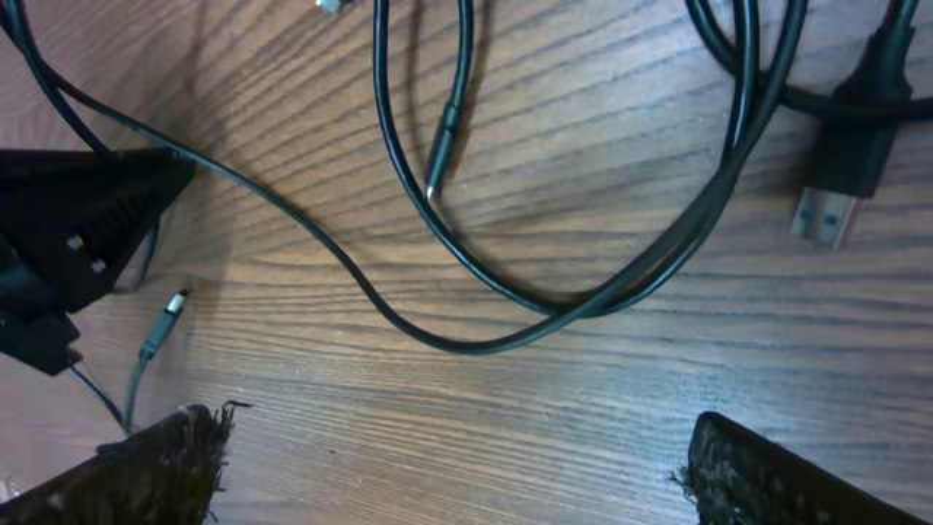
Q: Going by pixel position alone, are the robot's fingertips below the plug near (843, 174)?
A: yes
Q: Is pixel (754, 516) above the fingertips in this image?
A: no
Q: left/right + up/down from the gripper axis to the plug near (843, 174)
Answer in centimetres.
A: right by 9.5, up by 4.2
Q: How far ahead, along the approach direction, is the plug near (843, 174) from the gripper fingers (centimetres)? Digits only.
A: 4.4
